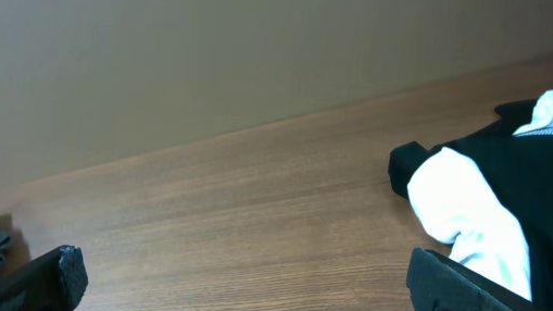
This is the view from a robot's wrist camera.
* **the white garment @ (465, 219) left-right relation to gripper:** Right
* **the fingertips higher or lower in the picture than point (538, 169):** Lower
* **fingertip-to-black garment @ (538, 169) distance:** 33.7 cm
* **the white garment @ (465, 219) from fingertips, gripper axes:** Right: 17.1 cm, down: 10.3 cm, forward: 15.2 cm
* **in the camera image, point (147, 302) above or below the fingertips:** Below
